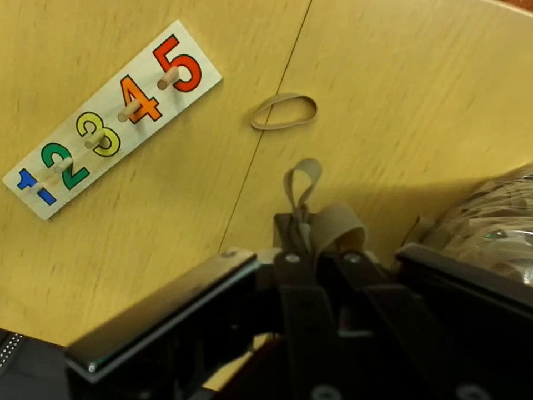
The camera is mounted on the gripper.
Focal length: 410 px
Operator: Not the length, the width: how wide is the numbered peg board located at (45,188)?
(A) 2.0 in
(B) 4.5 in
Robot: (A)
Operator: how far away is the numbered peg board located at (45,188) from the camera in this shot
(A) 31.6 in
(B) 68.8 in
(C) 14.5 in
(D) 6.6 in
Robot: (C)
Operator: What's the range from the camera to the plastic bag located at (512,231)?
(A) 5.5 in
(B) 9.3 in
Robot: (B)
